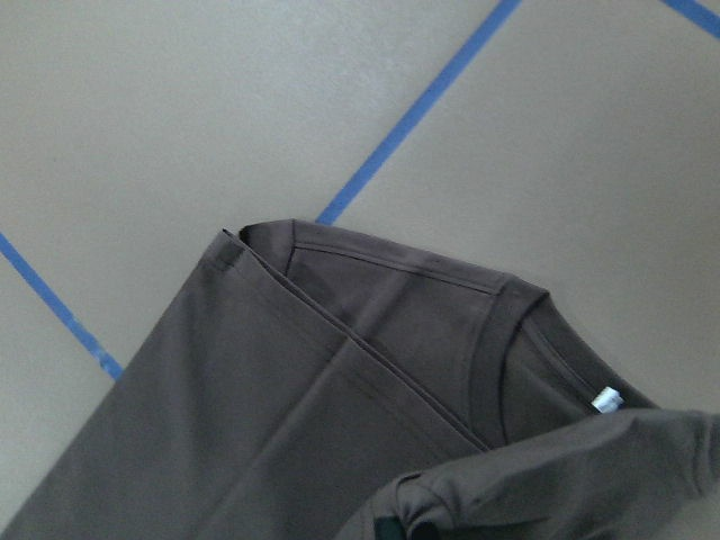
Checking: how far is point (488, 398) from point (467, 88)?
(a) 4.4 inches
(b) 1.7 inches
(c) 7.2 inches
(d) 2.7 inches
(c)
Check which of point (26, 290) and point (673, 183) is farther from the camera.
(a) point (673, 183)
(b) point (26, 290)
(b)
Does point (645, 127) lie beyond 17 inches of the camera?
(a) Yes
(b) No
(b)
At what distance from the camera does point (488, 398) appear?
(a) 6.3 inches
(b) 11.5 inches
(b)
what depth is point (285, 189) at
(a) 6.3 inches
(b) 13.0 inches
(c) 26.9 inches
(b)
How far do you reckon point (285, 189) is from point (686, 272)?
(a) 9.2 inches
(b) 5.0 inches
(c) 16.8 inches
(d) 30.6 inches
(a)
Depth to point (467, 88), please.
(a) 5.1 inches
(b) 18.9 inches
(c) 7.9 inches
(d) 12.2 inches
(d)
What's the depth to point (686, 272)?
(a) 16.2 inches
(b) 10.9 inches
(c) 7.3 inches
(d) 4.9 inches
(b)
